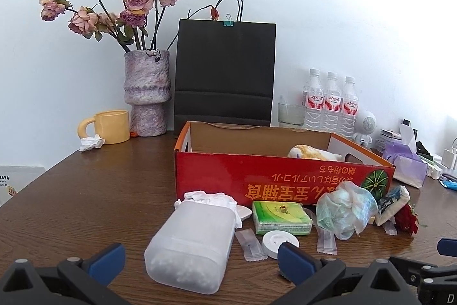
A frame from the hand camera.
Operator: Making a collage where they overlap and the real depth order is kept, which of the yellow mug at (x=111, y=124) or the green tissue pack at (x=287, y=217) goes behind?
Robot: The yellow mug.
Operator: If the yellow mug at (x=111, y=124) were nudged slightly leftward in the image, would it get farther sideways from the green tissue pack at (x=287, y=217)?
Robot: Yes.
